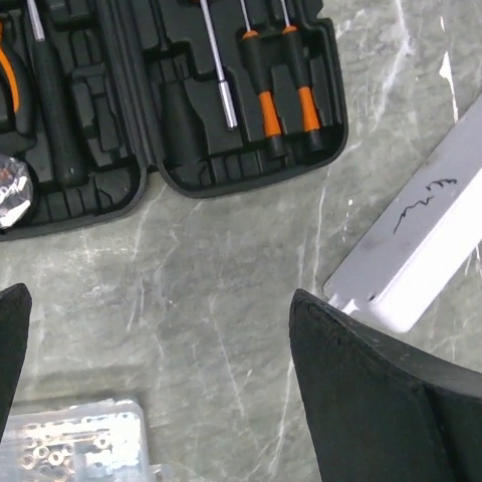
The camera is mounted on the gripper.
The side-to-side move that centers the gripper on the black tool case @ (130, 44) is 3.0 cm to the left.
The z-distance from the camera to the black tool case is 30.6 cm.
